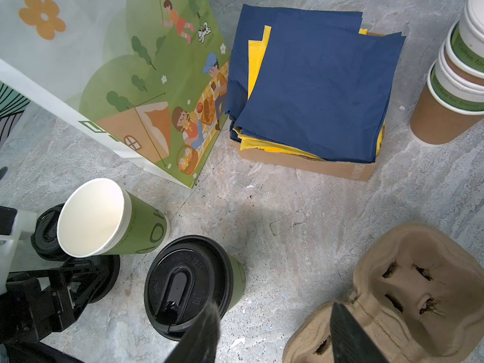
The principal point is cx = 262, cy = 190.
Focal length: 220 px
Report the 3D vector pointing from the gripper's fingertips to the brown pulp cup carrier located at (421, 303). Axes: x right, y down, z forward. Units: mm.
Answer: (160, 63, 142)
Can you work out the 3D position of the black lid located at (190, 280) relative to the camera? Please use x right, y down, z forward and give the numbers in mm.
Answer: (-76, 76, 200)
